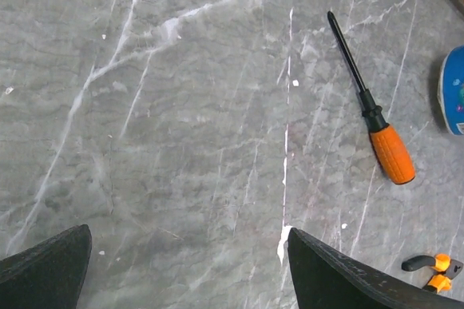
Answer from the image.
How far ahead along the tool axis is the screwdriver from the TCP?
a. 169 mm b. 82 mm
a. 169 mm
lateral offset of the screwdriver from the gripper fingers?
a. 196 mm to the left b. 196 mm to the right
b. 196 mm to the right
